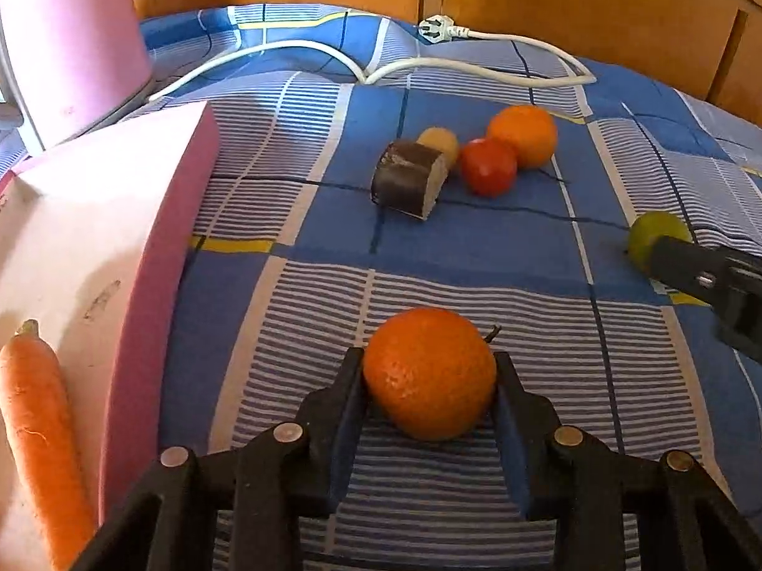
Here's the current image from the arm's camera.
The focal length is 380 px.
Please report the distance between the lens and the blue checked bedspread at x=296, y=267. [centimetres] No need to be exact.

It's 15 cm away.

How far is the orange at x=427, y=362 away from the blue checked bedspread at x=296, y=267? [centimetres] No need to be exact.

About 8 cm, straight-line.

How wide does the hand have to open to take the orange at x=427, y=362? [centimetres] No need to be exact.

roughly 3 cm

